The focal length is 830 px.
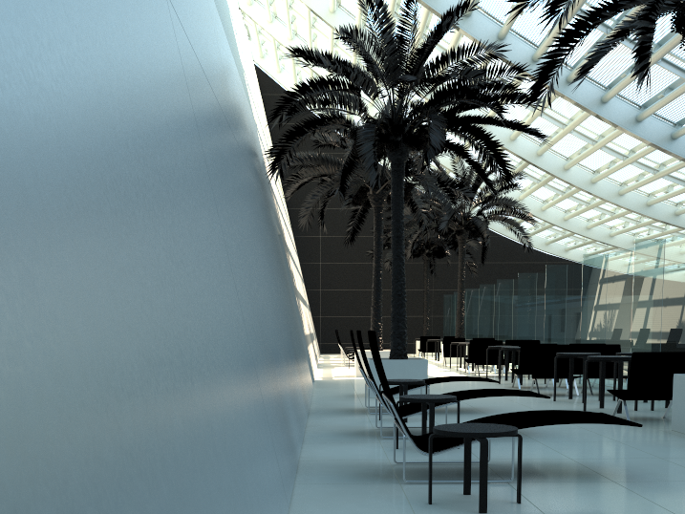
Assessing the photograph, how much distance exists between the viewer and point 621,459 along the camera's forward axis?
7259mm

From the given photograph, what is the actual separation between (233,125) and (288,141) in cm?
597

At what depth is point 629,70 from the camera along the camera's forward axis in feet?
64.6

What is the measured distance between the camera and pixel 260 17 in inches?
1321

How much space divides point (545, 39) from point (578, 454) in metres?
14.1

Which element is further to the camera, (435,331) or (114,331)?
(435,331)

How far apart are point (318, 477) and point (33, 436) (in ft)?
17.4

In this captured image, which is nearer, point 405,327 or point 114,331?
point 114,331

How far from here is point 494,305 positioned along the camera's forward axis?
1116 inches

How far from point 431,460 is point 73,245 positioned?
395 cm

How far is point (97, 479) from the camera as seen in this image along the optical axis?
61.0 inches

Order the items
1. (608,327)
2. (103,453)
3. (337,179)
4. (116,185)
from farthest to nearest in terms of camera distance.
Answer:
1. (337,179)
2. (608,327)
3. (116,185)
4. (103,453)

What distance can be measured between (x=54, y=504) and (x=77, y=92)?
1.31 m

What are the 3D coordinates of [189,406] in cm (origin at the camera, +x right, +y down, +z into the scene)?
(-50, 48, 269)

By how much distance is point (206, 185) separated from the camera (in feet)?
16.6

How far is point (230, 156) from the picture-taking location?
26.0 ft

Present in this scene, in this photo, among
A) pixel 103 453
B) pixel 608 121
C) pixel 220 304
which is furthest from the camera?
pixel 608 121

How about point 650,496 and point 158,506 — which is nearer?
point 158,506

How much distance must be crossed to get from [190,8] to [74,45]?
517 centimetres

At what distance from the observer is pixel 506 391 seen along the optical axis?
366 inches

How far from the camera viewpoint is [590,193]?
27.1 meters

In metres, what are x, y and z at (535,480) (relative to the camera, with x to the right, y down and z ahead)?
(1.49, 1.70, 6.23)

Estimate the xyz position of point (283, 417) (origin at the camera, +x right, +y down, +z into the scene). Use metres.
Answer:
(-0.48, 1.28, 6.59)
